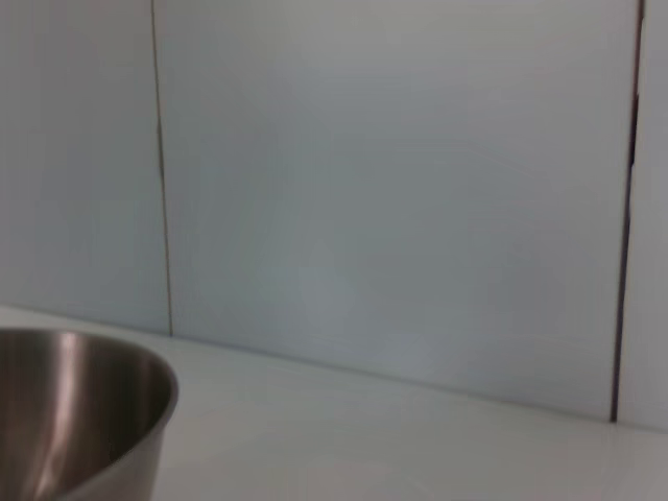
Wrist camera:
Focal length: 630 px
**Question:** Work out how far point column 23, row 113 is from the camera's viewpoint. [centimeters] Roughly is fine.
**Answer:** 68 centimetres.

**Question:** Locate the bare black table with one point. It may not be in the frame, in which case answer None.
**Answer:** None

